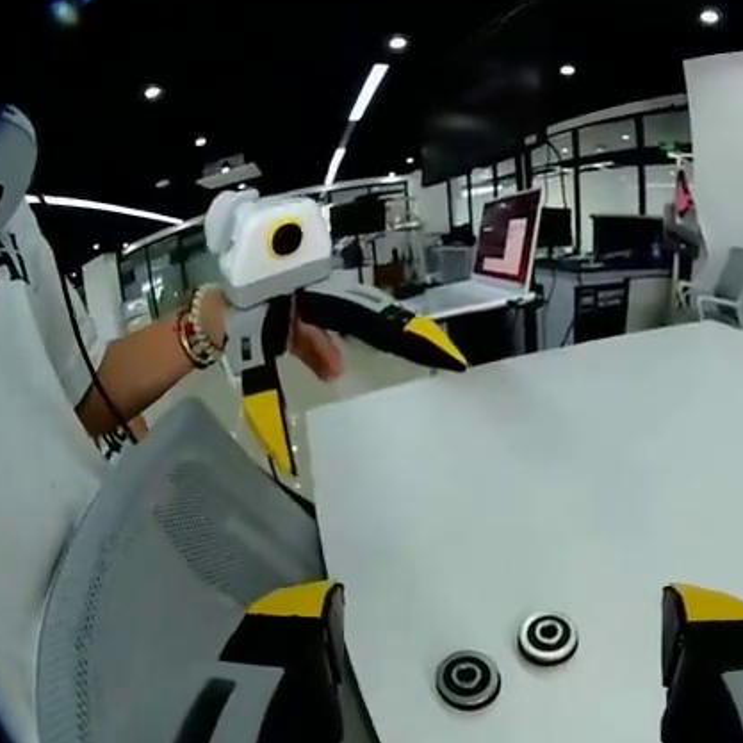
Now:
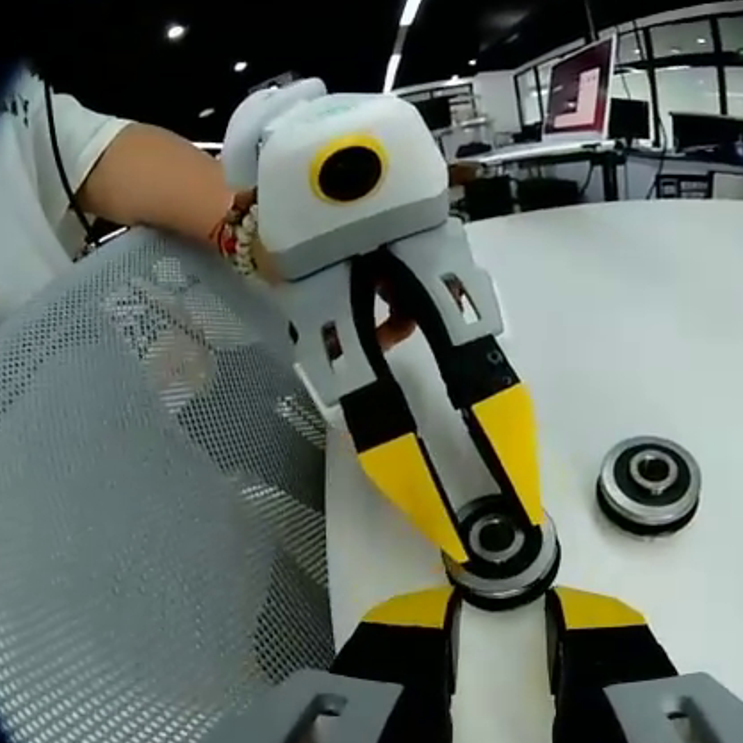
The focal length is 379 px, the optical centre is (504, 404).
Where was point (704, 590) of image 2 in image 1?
[584, 691]
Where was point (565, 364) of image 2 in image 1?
[493, 551]
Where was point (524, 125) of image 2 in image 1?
[453, 226]
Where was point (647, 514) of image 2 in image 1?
[546, 656]
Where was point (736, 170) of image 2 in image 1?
[652, 273]
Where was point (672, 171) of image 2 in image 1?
[590, 282]
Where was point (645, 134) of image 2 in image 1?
[567, 241]
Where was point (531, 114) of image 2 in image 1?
[461, 216]
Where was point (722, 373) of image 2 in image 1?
[604, 548]
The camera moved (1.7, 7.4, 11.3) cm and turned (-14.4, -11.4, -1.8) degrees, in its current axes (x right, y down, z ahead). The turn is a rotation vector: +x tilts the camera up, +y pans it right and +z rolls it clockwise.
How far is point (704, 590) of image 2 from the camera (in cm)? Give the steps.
Same point in image 1: (584, 691)
Lens distortion: too large to triangulate
Estimated depth: about 11.6 cm
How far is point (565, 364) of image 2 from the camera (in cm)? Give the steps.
Same point in image 1: (493, 551)
Lens distortion: too large to triangulate
Estimated depth: about 23.1 cm
